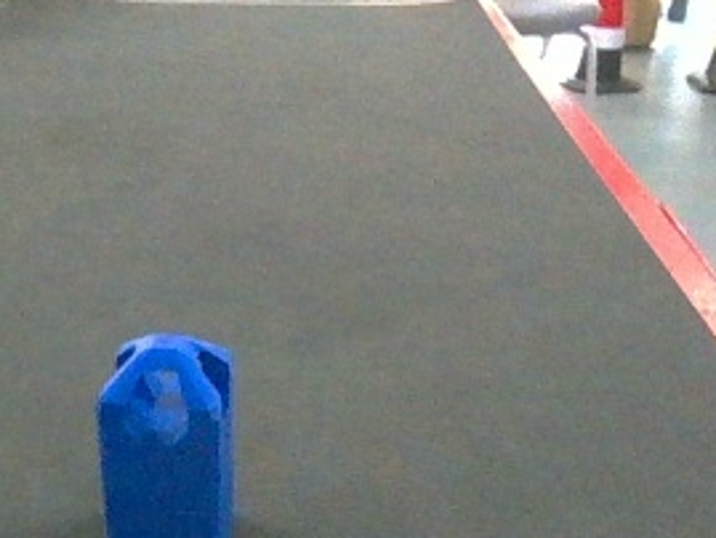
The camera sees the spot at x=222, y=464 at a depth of 38.5cm.
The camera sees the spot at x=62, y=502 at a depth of 44.5cm.
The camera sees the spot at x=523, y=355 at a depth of 60.7cm.
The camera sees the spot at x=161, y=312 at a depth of 62.6cm.
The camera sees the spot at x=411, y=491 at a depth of 47.4cm.
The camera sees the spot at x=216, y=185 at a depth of 83.4cm.
